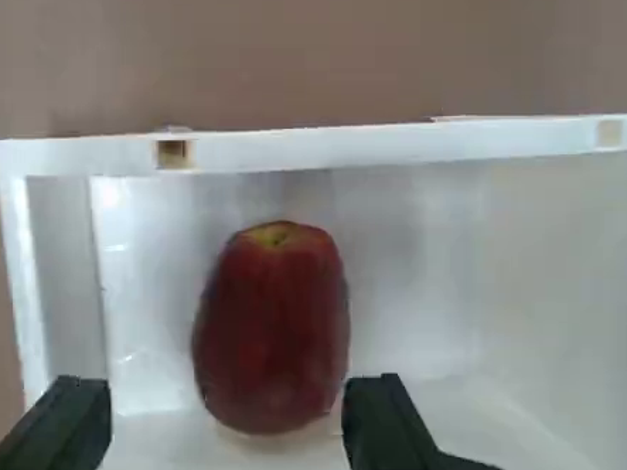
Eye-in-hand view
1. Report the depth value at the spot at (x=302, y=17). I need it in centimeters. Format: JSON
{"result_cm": 25.1}
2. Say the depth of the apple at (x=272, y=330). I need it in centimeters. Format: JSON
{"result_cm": 20.8}
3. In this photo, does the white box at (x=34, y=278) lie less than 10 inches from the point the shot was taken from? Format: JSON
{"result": true}
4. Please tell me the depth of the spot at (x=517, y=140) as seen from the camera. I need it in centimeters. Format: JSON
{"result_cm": 16.7}
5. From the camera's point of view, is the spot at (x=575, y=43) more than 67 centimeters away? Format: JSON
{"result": false}
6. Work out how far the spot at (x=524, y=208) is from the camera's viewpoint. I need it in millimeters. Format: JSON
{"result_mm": 263}
